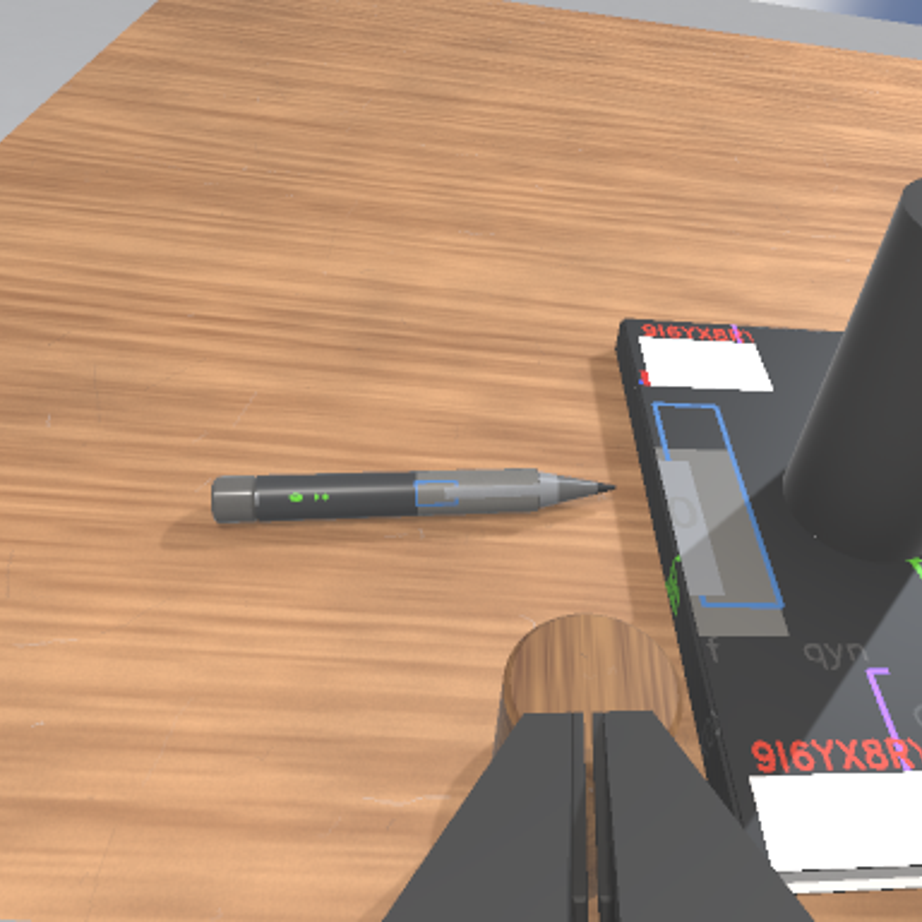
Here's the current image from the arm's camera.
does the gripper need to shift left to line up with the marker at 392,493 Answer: Yes
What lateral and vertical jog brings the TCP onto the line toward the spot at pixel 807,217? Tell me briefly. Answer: Move 10.9 centimeters to the right and 7.2 centimeters up.
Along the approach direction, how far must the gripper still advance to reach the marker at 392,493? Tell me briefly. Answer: Looks like 11.1 centimeters.
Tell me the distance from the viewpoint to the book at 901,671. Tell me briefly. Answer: Approximately 20.5 centimeters.
